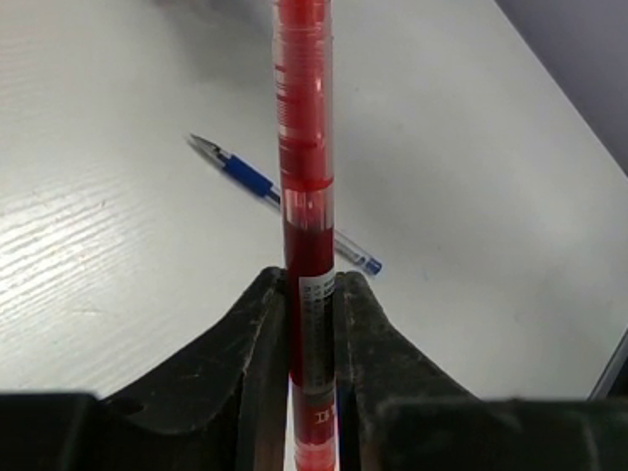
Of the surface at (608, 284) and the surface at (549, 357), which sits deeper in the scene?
surface at (608, 284)

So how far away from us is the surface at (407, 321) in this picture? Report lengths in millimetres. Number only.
403

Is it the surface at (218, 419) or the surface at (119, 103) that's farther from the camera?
surface at (119, 103)

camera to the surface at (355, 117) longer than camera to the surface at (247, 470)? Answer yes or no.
Yes.

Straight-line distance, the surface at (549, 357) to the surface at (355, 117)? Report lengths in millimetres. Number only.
219

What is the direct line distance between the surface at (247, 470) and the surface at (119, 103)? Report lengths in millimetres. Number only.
309

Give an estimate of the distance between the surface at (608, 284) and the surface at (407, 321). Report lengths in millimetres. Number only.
251

